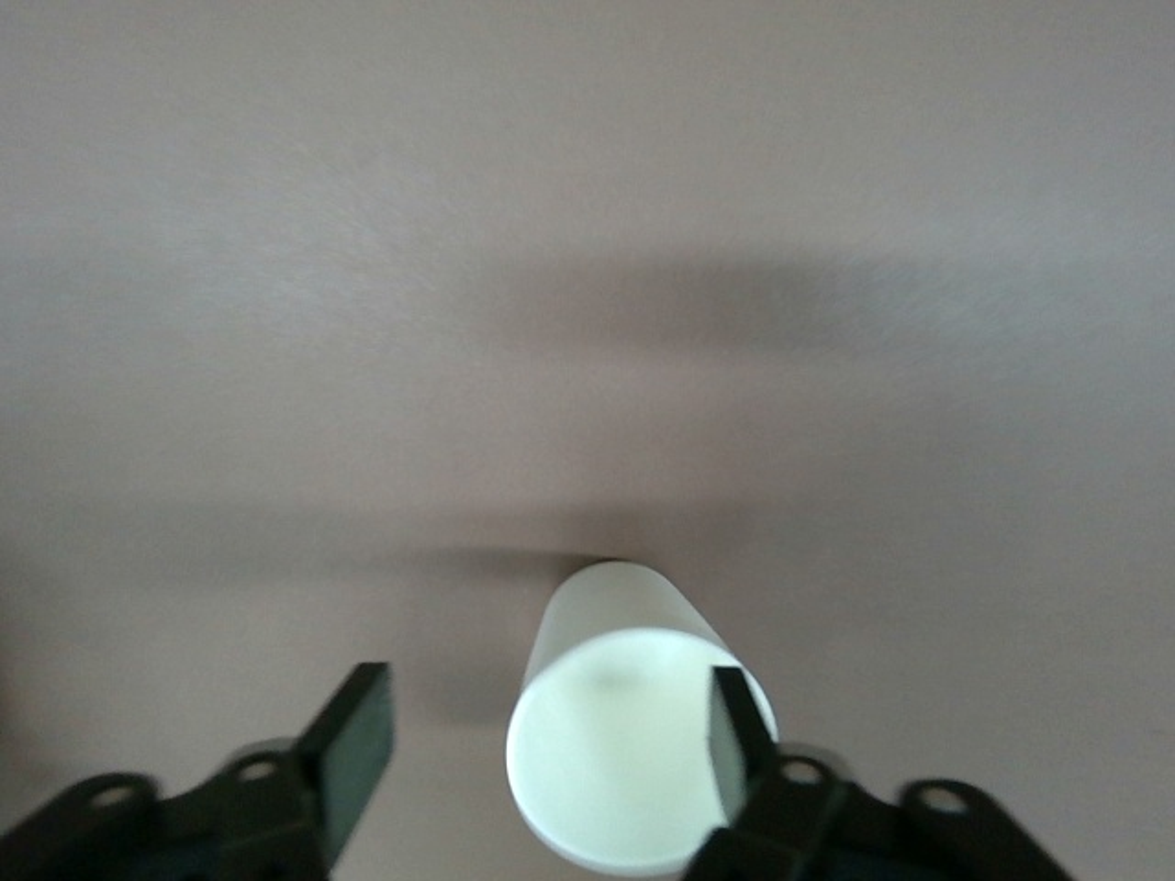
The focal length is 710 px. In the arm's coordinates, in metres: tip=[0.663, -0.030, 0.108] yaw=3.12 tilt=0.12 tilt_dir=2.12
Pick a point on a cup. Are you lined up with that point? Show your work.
Cup: pixel (625, 615)
Spot straight below the gripper: (547, 556)
Gap right in the picture ≈ 0.023 m
Gap up in the picture ≈ 0.003 m
Picture right, in the arm's axes = (cos(yaw), sin(yaw)) = (cos(3.12), sin(3.12)) = (-1.000, 0.022)
Picture up, in the arm's axes = (-sin(yaw), cos(yaw)) = (-0.022, -1.000)
Move = gap right × picture right + gap up × picture up = 0.023 × (-1.000, 0.022) + 0.003 × (-0.022, -1.000) = (-0.023, -0.002) m
Target = tip + move = (0.663, -0.030) + (-0.023, -0.002) = (0.640, -0.032) m
Length of the move = √((-0.023)² + (-0.002)²) = 0.023 m
Lined up (within 0.02 m)? 0.023 ≥ 0.02, so no
